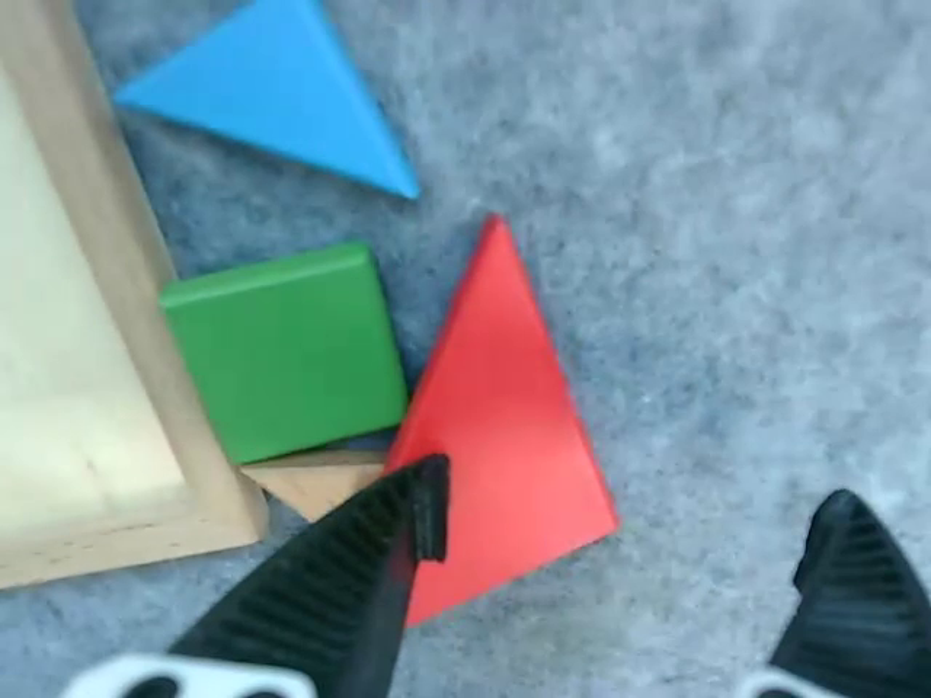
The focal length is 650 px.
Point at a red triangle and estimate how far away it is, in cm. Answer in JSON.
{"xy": [502, 422], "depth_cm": 12.0}
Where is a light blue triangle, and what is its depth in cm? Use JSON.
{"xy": [278, 95], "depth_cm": 9.3}
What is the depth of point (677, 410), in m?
0.12
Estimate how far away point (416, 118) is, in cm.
9.7
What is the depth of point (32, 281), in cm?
10.6
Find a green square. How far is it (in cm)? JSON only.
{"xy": [284, 351], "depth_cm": 11.1}
